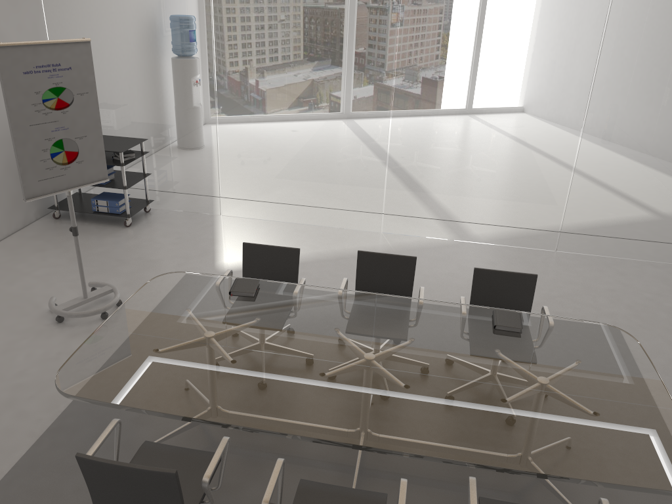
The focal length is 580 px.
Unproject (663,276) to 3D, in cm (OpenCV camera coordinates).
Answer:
(326, 25, 580)

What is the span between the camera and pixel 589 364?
3.13 m

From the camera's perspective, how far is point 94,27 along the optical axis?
6.12 m

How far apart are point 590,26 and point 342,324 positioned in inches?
153

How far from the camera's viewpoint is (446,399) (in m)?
2.82

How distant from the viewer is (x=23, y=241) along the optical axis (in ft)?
19.4

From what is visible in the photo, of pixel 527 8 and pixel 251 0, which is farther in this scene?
pixel 251 0

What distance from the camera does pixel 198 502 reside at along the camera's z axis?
2570 mm

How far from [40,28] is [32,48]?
2.74 metres

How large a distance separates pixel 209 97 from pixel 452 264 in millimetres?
3106

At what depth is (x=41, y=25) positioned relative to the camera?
616 centimetres

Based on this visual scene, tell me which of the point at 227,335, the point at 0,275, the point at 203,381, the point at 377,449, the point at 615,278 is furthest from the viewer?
the point at 615,278

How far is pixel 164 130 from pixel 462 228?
3460 millimetres

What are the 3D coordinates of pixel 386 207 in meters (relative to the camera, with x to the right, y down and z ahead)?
(0.56, -0.49, 6.37)

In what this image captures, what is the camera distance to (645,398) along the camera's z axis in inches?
114

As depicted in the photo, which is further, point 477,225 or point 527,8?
point 477,225

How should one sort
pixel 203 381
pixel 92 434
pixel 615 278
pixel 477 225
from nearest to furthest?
1. pixel 203 381
2. pixel 92 434
3. pixel 615 278
4. pixel 477 225

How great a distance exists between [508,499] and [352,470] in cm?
87

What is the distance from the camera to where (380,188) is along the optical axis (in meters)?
6.30

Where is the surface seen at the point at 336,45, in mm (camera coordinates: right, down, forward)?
(10, -2045, 5765)

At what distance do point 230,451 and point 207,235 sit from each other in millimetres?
3224

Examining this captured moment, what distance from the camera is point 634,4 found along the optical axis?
5.18m
